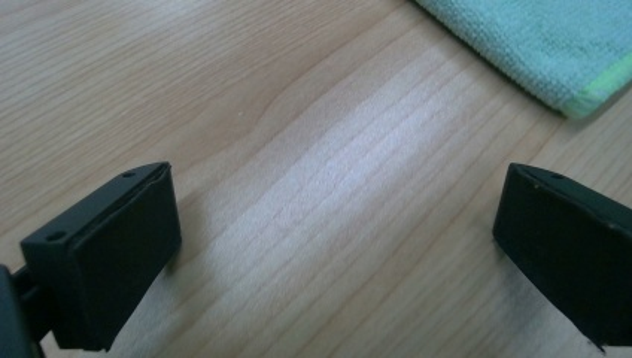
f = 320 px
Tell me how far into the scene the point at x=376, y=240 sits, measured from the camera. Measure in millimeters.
96 mm
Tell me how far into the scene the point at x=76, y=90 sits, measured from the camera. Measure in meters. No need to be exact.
0.11 m
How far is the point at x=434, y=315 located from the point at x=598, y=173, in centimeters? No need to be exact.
7 cm
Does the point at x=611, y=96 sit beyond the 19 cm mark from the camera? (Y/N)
N
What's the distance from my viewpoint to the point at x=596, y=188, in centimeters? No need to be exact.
10 cm
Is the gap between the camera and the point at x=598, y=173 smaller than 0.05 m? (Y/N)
N
